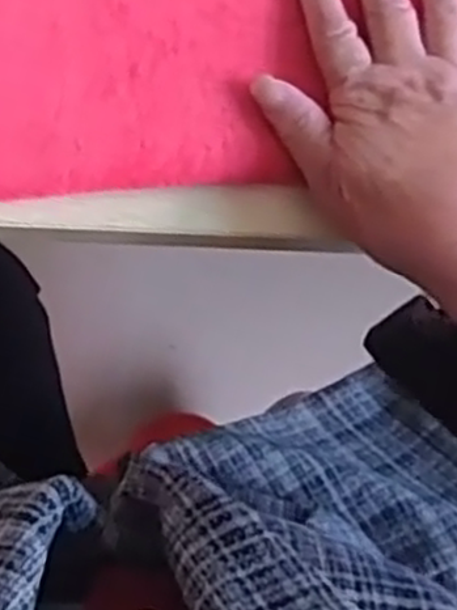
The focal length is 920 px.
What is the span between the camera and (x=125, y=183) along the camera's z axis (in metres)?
0.39

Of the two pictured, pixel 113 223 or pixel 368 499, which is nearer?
pixel 113 223

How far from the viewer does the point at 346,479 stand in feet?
1.75

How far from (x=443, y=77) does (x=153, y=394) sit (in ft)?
2.81

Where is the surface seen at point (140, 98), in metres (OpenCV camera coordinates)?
(-0.039, -0.091, 0.402)

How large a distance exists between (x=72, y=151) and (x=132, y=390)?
0.84m

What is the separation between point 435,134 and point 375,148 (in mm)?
26

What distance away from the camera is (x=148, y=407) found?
1.21m

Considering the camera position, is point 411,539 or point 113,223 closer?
point 113,223

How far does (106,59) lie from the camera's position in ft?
1.32

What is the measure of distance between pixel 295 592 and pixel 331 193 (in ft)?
0.63

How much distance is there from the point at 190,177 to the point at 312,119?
5.6 centimetres

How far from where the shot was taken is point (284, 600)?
0.23 meters

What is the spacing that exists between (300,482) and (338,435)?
57 mm

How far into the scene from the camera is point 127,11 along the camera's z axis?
408 mm

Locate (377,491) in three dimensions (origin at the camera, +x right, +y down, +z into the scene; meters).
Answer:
(0.080, 0.101, 0.529)

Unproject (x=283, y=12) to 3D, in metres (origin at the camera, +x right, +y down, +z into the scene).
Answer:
(0.025, -0.133, 0.415)

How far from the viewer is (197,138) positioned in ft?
1.30

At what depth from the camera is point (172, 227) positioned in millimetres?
412

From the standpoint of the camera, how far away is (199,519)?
0.25 meters

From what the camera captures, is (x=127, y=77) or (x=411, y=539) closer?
(x=127, y=77)
